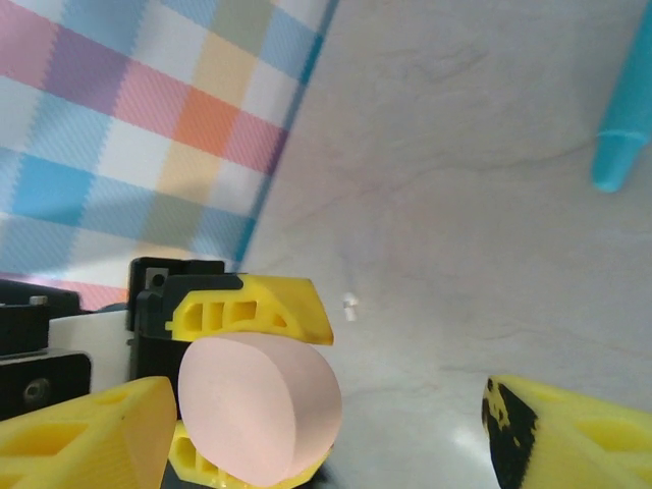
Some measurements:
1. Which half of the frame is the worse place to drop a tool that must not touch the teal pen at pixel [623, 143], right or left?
right
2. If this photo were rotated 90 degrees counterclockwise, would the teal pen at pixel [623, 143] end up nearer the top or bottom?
top
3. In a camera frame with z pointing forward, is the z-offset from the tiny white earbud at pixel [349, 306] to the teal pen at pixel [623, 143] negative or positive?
negative
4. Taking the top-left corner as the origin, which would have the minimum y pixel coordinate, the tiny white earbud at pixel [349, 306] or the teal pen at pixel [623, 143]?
the teal pen
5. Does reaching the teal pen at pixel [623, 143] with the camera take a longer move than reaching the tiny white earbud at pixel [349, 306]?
no
